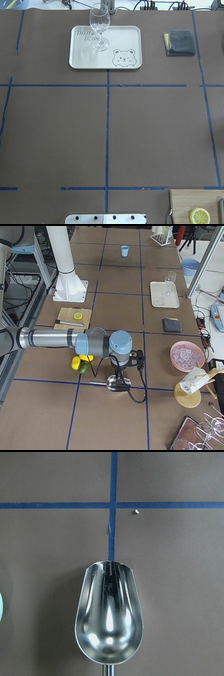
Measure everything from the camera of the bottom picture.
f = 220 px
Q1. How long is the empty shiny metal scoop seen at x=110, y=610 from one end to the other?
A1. 14.9 cm

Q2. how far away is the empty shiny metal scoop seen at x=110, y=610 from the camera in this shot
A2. 32.3 cm

